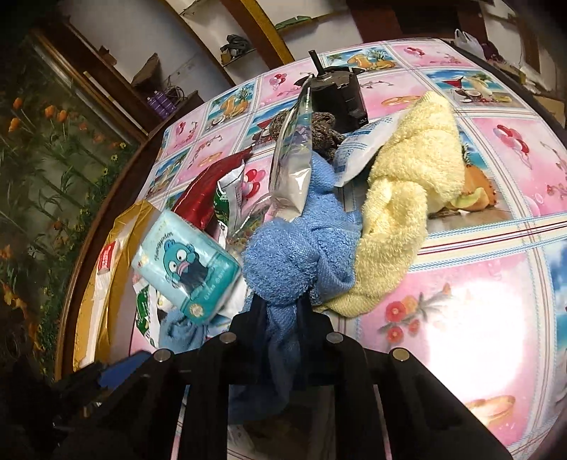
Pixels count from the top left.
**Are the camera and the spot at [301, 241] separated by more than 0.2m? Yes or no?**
no

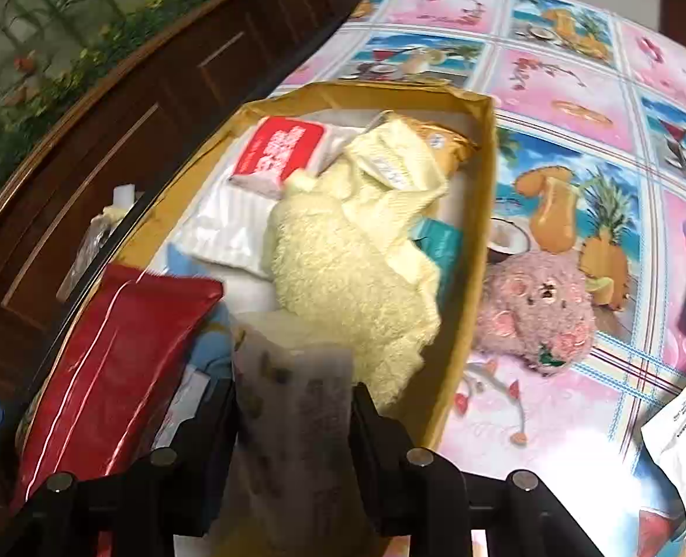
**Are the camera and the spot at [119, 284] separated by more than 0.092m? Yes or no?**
yes

